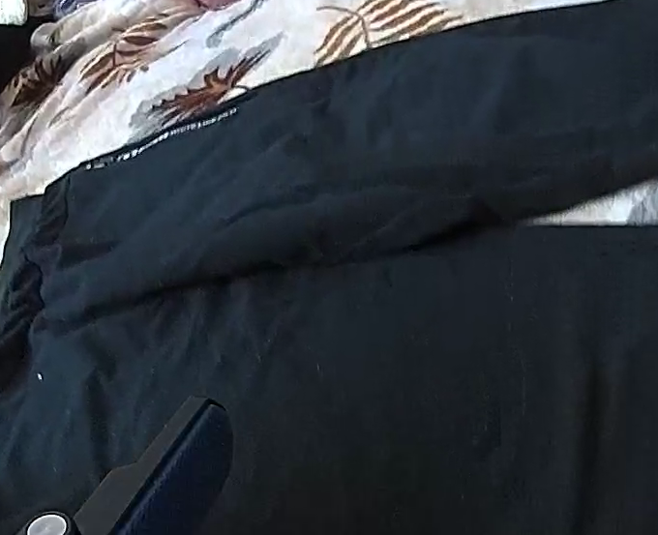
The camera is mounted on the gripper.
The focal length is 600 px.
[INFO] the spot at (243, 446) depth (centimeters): 21.2
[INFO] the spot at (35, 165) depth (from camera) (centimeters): 50.3
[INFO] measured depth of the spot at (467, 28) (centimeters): 32.0
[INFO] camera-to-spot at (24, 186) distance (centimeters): 48.5
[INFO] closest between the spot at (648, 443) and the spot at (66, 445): spot at (648, 443)
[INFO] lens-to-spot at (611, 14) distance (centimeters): 26.6
